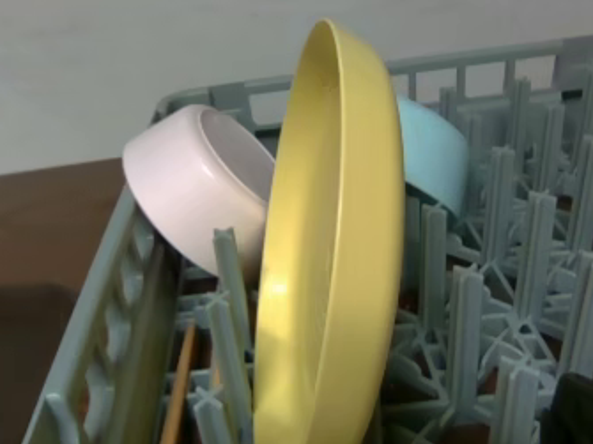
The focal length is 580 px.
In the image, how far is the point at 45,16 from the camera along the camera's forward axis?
1.735 feet

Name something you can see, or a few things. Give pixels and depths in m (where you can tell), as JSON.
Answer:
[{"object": "rack", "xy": [114, 324], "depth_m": 0.262}, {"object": "yellow plate", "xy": [331, 257]}]

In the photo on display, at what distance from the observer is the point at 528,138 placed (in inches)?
19.09

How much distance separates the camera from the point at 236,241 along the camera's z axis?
293mm

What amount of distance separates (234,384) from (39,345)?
168 mm

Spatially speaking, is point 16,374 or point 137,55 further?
point 137,55

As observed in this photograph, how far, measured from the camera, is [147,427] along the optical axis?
0.270 metres

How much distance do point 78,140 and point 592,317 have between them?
0.511m

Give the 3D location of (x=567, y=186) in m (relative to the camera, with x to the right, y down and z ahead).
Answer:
(0.198, -0.026, 0.437)

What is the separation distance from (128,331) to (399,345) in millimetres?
141

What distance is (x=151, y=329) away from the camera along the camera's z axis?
0.304 m

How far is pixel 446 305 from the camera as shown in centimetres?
33.3

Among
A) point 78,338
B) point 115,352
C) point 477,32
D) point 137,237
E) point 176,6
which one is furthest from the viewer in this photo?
point 477,32

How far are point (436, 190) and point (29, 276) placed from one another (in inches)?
12.26

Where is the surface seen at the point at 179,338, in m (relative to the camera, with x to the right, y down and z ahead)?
(-0.072, 0.072, 0.348)

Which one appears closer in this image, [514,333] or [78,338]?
[78,338]

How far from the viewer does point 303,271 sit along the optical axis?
29.7 centimetres

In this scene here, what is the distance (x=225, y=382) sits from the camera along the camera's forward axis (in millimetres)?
261
